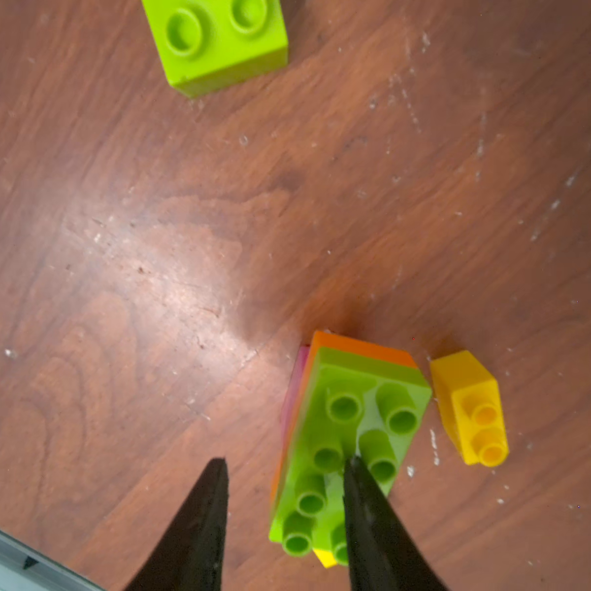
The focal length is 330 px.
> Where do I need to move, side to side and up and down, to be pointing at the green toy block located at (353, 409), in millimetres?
17 mm right, 19 mm up
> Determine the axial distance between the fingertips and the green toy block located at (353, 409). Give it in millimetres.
about 6 mm
